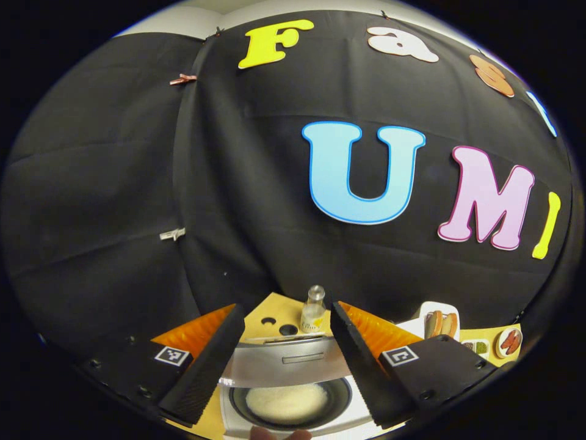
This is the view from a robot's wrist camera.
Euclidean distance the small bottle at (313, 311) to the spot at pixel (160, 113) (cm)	91.5
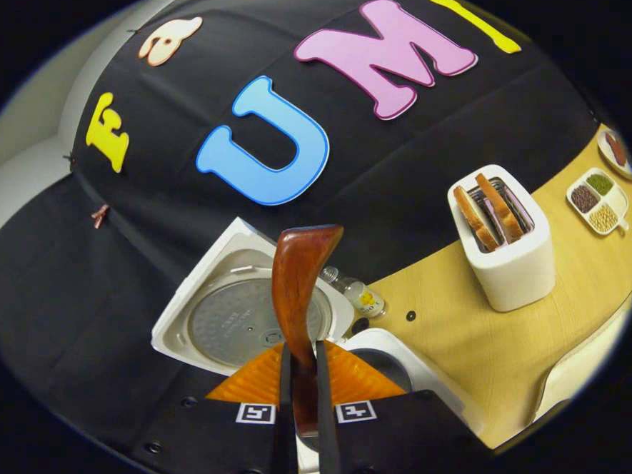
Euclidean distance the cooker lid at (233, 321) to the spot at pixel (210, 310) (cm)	3.7
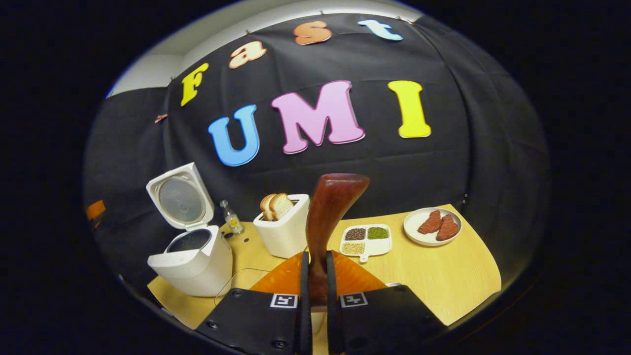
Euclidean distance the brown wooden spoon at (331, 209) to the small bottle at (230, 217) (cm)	69.7
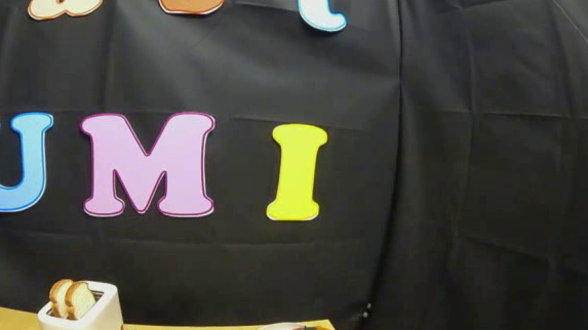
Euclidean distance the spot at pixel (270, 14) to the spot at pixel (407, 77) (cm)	52.8
